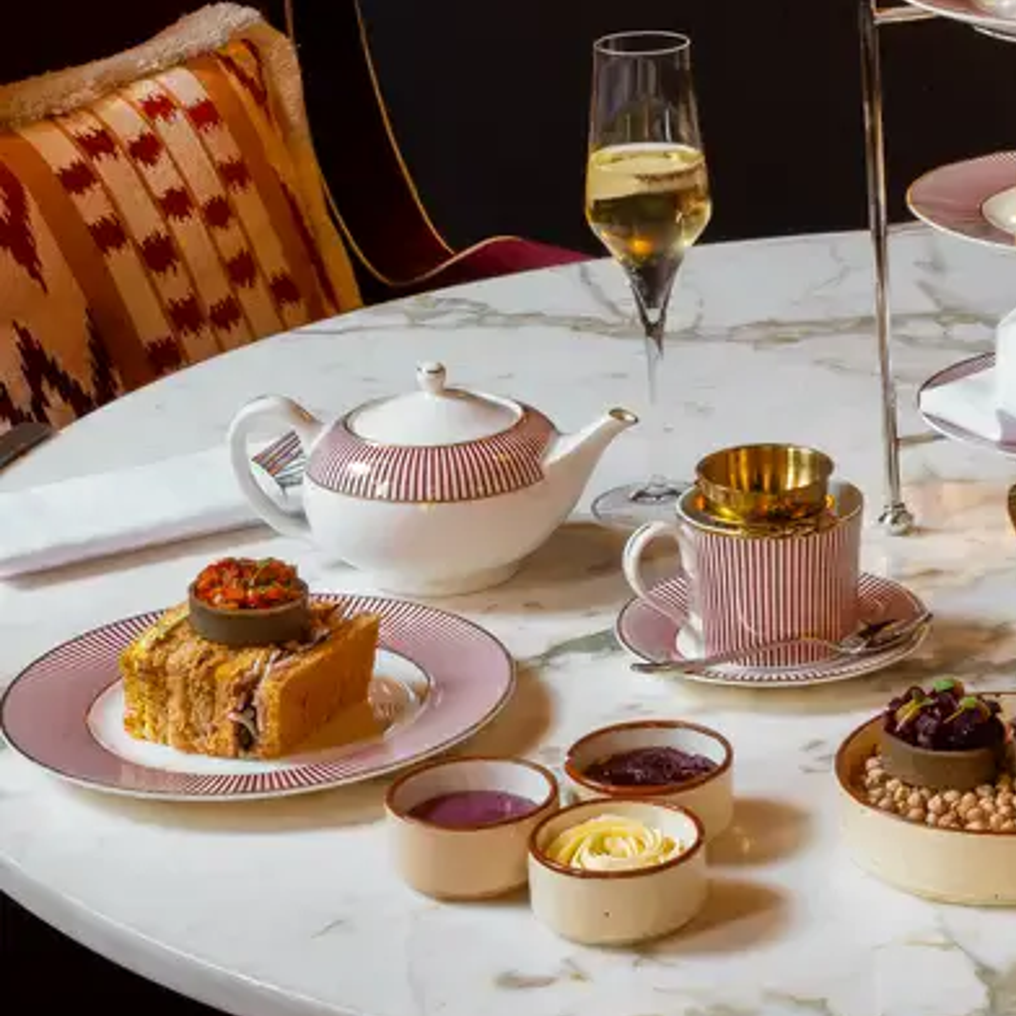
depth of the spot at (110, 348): 2.48 metres
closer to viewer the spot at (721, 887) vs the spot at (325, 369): the spot at (721, 887)
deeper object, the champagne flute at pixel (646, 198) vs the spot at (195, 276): the spot at (195, 276)
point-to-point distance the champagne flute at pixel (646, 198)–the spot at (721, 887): 0.44 metres
